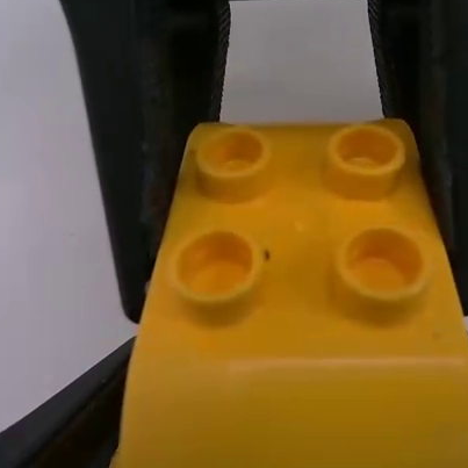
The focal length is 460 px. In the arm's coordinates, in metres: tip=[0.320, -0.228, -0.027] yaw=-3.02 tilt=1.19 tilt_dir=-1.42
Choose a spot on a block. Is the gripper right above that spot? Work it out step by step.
Block: at (292, 213)
Going straight down, the gripper lands at: (297, 358)
Gap right in the image: about 0.003 m
Gap up in the image: about 0.004 m
Image right, in the arm's axes = (cos(yaw), sin(yaw)) = (cos(-3.02), sin(-3.02)) = (-0.993, -0.121)
Image up, in the arm's axes = (-sin(yaw), cos(yaw)) = (0.121, -0.993)
Move = gap right * image right + gap up * image up = 0.003 * (-0.993, -0.121) + 0.004 * (0.121, -0.993) = (-0.002, -0.004) m
New position = tip + move = (0.320, -0.228) + (-0.002, -0.004) = (0.318, -0.232) m
Distance to move = sqrt((-0.002)^2 + (-0.004)^2) = 0.004 m
Lined up (within 0.02 m)? 0.004 < 0.02, so yes
